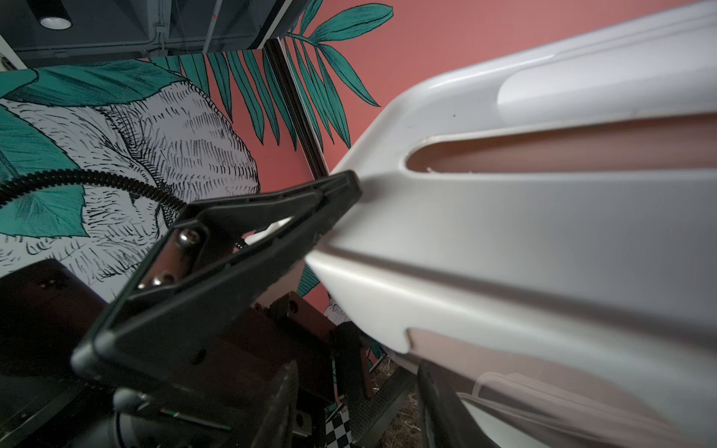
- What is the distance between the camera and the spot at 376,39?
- ~46.2 centimetres
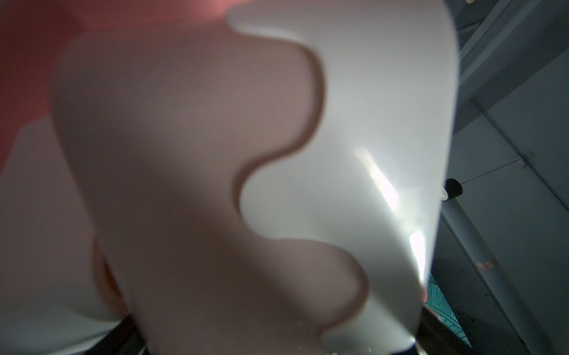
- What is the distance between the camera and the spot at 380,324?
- ~6.4 centimetres
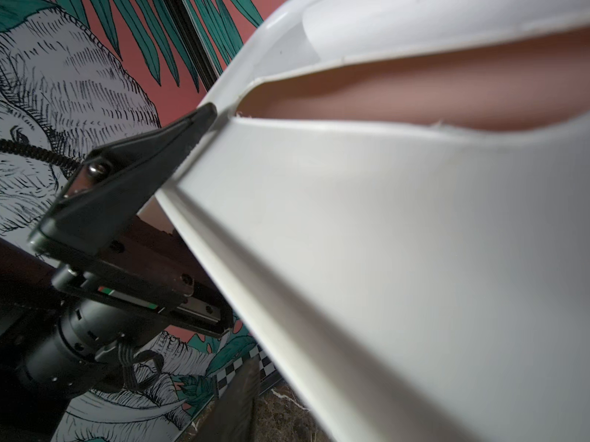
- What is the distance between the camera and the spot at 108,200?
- ~10.9 centimetres
